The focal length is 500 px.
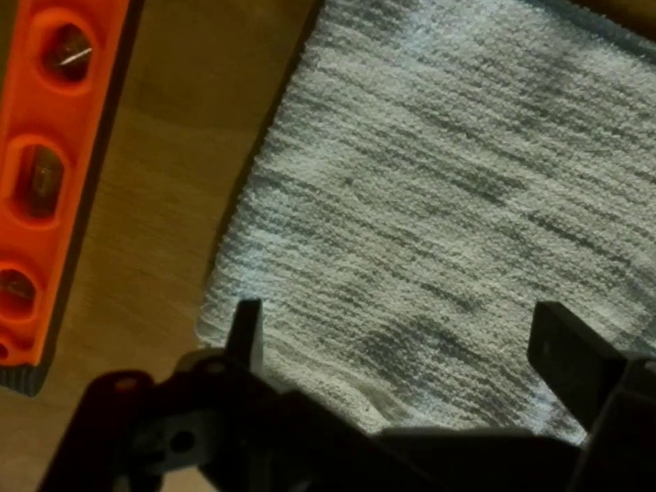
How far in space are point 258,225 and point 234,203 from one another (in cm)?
1.5

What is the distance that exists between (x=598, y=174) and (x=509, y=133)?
3.9 centimetres

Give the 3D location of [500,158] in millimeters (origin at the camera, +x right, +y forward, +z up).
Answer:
(69, 206, 35)

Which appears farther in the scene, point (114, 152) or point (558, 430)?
point (558, 430)

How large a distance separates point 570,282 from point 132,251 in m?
0.198

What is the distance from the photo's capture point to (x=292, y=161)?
21.3 centimetres

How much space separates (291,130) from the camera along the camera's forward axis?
0.684ft

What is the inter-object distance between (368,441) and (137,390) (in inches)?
1.97

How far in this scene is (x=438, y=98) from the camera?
20.0cm

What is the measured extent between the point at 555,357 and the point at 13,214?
0.220m

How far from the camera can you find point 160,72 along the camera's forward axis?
20.7 cm

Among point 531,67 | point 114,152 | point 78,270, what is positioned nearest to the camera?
point 531,67

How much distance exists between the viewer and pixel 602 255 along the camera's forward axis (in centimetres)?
21.6

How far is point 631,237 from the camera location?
0.696 ft

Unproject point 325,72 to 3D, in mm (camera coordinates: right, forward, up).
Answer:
(-1, 199, 69)

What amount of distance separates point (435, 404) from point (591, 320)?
79mm

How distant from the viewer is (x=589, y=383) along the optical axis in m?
0.132

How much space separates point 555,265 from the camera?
8.62 inches

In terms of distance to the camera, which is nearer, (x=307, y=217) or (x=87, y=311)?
(x=307, y=217)

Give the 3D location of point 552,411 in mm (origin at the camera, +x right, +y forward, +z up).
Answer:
(106, 242, -78)

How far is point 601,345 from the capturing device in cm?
13.1

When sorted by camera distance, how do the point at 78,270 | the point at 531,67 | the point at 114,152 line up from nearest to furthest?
the point at 531,67, the point at 114,152, the point at 78,270

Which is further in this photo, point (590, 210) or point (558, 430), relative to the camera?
point (558, 430)
